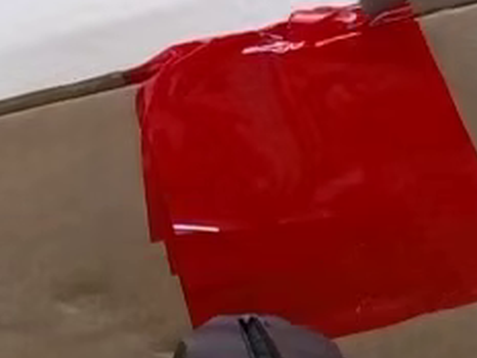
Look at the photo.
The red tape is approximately 5 cm in width.
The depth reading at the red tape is 13 cm.
